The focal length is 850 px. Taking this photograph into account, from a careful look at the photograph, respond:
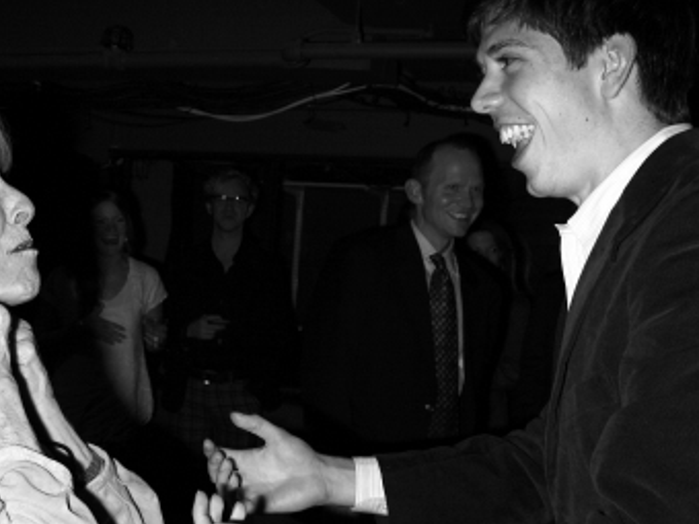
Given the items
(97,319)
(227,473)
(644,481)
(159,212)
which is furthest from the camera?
(159,212)

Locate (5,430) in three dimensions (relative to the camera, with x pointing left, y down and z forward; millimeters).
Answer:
(473, 232, 1151)

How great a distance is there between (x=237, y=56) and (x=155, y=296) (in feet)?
5.96

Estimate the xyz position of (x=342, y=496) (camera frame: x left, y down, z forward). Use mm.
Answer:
(14, 439, 1589)

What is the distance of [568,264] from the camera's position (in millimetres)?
1465

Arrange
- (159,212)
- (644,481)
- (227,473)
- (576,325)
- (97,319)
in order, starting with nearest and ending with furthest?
(644,481), (576,325), (227,473), (97,319), (159,212)

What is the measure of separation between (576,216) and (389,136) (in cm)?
477

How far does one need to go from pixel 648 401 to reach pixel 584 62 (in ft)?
2.04

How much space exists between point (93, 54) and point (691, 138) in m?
4.87

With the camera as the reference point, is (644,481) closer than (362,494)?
Yes

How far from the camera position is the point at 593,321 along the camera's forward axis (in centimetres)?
115

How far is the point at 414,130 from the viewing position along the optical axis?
6023 mm

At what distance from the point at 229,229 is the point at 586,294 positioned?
11.5 ft

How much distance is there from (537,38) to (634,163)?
26 cm

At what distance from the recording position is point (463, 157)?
349cm

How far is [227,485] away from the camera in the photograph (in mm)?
1454

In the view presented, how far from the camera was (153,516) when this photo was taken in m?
1.49

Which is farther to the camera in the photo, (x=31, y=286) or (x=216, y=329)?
(x=216, y=329)

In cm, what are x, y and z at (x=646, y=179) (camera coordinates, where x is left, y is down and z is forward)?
(-41, -11, 119)

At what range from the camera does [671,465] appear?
896mm

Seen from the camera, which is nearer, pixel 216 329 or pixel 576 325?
pixel 576 325

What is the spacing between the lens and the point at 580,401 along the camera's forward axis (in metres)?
1.13

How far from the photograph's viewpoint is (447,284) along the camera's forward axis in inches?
135
